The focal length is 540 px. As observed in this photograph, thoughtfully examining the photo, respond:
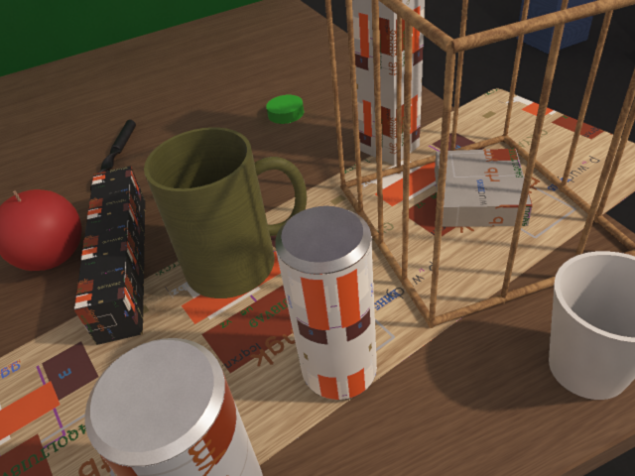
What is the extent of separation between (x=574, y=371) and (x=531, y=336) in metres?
0.054

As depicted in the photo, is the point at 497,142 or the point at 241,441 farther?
the point at 497,142

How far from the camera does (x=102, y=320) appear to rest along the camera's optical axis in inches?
16.06

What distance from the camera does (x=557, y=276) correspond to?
0.335 metres

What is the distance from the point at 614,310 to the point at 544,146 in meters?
0.239

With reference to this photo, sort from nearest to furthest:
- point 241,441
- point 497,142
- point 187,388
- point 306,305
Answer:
point 187,388, point 241,441, point 306,305, point 497,142

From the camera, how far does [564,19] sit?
0.883 ft

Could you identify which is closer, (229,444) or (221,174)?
(229,444)

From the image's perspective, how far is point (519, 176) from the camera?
48.8 cm

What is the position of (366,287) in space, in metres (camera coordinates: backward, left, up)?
(-0.306, -0.027, -0.028)

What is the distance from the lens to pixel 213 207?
0.384m

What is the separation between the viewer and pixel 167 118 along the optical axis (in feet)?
2.222

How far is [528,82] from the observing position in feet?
6.195

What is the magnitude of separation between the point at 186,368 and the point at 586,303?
0.870 feet

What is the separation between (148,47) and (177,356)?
0.717 metres

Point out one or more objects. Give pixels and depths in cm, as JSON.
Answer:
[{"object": "cup", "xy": [614, 308], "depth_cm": 36.3}, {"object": "can", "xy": [330, 298], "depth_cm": 29.5}, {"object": "box", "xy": [482, 187], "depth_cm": 48.1}]

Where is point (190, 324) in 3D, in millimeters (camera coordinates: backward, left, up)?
(-432, 102, -70)

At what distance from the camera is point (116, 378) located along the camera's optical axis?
0.837 ft
